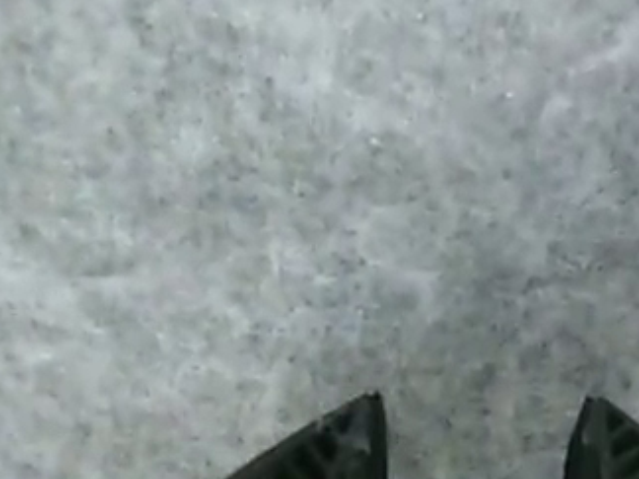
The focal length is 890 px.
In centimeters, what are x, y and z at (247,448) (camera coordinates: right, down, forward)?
(-1.0, 3.1, 13.2)

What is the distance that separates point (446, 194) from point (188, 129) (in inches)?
1.50

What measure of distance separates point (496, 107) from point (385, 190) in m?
0.021

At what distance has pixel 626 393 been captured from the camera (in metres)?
0.134

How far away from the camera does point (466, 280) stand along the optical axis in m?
0.132

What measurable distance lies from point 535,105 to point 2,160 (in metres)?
0.076

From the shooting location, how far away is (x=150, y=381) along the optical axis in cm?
13.2

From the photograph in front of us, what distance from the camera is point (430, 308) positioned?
0.433ft

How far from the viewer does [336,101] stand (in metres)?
0.131

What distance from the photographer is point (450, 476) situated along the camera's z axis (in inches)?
5.23

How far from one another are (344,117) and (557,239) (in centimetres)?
3.7

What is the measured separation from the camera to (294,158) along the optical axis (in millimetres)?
131

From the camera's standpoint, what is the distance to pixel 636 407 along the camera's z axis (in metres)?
0.134

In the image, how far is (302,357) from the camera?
0.433ft

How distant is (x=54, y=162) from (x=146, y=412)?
3.7cm

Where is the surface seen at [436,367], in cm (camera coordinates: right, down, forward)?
(1.7, 1.9, 13.2)

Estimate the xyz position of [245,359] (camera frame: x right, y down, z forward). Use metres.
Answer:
(-0.011, 0.018, 0.132)
